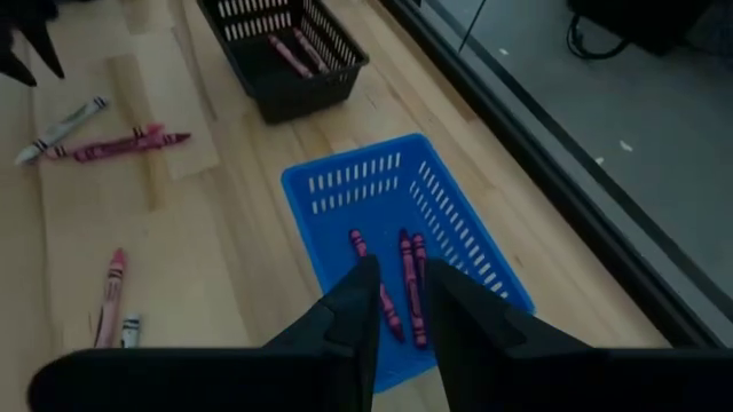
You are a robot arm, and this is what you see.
Input: The gripper must shift which way to line up with the blue basket at column 459, row 229, left or right? Answer in a sentence.
Output: With the gripper as reference, the blue basket at column 459, row 229 sits to the right.
Input: The blue basket at column 459, row 229 — how far ahead of the fingertips along the approach axis, in centimeters? Answer in a sentence.
Output: The approach-axis offset between the TCP and the blue basket at column 459, row 229 is 14.7 cm.
